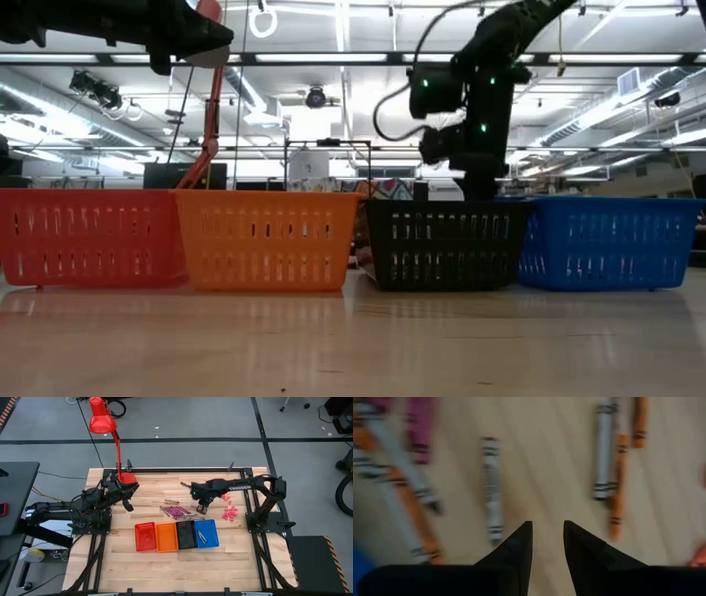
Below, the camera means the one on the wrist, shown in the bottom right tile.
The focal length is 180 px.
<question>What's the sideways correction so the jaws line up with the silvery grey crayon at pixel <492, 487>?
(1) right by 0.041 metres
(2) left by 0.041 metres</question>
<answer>2</answer>
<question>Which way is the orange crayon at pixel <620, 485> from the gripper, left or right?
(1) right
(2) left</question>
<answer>1</answer>
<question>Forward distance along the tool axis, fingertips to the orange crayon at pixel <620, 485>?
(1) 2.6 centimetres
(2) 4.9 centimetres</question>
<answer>2</answer>
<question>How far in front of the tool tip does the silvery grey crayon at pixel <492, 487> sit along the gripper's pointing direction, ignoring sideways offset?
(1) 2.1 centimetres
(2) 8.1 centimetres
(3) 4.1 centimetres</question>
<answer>3</answer>
